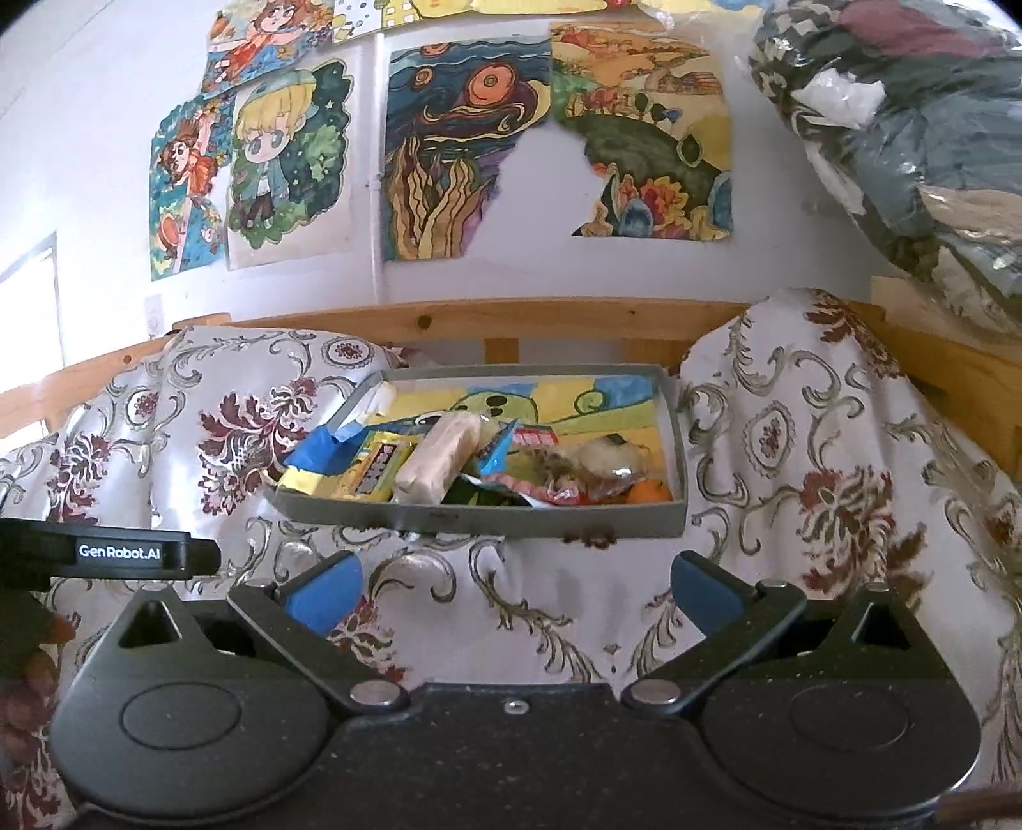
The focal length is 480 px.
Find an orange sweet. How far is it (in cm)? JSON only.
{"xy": [649, 492], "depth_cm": 34.4}
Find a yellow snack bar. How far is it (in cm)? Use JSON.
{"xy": [379, 470], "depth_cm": 42.4}
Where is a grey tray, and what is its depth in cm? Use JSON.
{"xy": [486, 514], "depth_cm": 35.0}
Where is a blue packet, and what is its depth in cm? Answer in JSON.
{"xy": [499, 451], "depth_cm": 38.7}
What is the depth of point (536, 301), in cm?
61.5
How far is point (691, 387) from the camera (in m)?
0.485
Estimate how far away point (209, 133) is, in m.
0.628
